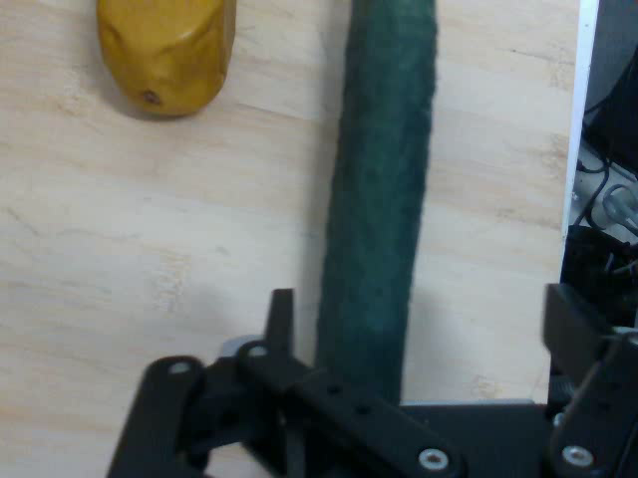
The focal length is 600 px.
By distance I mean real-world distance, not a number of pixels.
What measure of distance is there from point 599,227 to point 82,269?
0.864 m

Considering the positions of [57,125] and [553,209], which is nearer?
[57,125]

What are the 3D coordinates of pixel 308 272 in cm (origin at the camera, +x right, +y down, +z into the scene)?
(-0.5, 1.4, 25.3)

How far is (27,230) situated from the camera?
239mm

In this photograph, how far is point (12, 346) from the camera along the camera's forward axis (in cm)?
22.7

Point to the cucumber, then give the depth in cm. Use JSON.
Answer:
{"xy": [384, 199], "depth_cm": 22.8}

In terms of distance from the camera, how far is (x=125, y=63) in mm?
221

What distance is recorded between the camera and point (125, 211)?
247 mm

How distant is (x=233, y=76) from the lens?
0.890 feet

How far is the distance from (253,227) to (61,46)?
0.375ft

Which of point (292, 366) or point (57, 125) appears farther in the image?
point (57, 125)

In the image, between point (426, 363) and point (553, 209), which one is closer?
point (426, 363)

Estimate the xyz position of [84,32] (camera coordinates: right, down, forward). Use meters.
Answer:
(-0.102, -0.090, 0.265)

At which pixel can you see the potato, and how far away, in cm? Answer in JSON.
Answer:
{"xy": [166, 49], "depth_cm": 21.7}

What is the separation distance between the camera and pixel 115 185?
24.9 centimetres

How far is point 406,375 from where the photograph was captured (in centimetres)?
24.9

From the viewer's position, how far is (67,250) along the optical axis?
0.786 ft

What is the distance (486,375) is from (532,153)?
0.107 m

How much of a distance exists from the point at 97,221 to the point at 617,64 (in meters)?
1.082
